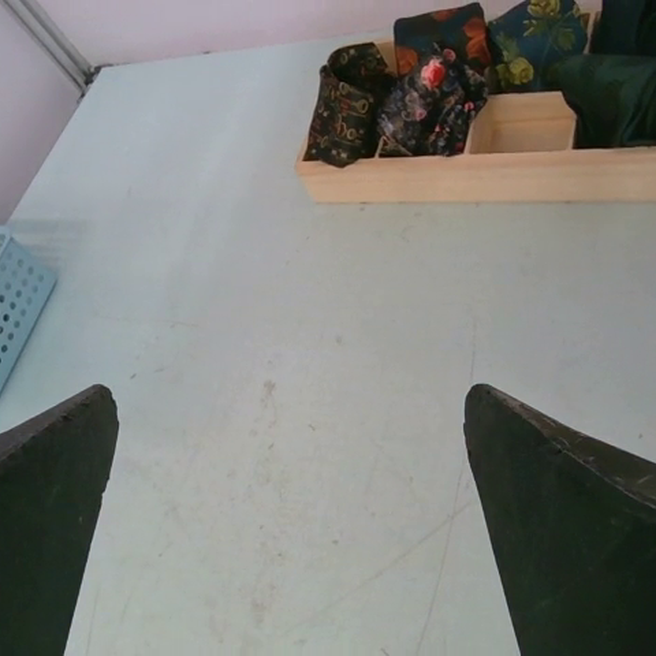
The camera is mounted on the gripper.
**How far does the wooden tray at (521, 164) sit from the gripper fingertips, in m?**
0.376 m

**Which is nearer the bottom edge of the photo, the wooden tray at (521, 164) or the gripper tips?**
the gripper tips

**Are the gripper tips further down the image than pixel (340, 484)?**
no

